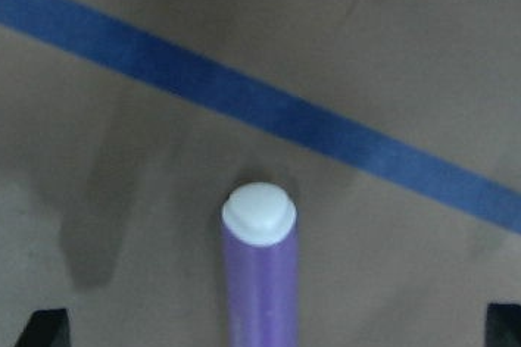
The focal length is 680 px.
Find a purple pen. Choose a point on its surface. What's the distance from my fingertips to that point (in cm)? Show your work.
Where the fingertips would meet: pixel (273, 320), depth: about 16.0 cm
Purple pen: pixel (261, 235), depth: about 13.8 cm
Forward = object depth - fingertip depth = 13.8 - 16.0 = -2.2 cm
Right of the fingertips: about -0.4 cm
Down from the fingertips: about -2.5 cm
Total distance = sqrt(forward^2 + right^2 + down^2) = sqrt((-2.2)^2 + (-0.4)^2 + (-2.5)^2) = 3.4 cm
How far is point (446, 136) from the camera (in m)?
0.146
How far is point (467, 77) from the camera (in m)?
0.139
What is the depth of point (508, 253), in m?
0.166
